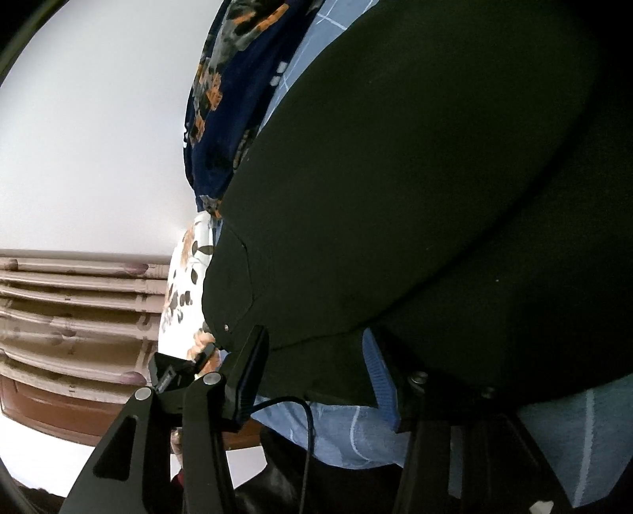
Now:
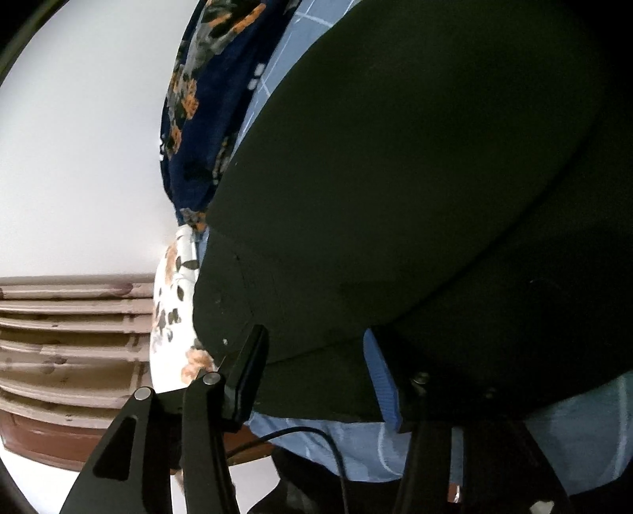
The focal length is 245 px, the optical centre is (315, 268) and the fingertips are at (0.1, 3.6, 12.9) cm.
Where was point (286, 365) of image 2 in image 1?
[279, 351]
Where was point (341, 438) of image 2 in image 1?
[319, 418]
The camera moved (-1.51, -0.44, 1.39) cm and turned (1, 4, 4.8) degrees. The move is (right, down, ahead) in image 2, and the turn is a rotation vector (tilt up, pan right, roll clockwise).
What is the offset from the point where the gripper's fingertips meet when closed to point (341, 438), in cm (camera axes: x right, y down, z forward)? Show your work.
Match in image 1: (319, 418)
Lens distortion: noticeable, but triangulation still works here
With the camera's turn undone = (319, 418) rotated by (-1, -4, -4.8) degrees = (315, 424)
Shift in x = 315 - 341 = -26 px
Pixels from centre = 315 - 315 = 0 px
Depth = (focal length * move right - pixels from centre * move ahead) / shift = (245 * (-1.51) - 0 * 1.39) / (-26) = (-369.95 - 0) / (-26) = -369.95 / (-26) = 14.2 cm
Right of the camera ≈ 1.8 cm
Down from the camera ≈ 12.0 cm
From the fingertips = (right, down, depth) - fingertips = (1.8, 12.0, 14.2) - (0.1, 3.6, 12.9) = (1.7, 8.4, 1.3) cm
Would the fingertips close on that exact spot? no
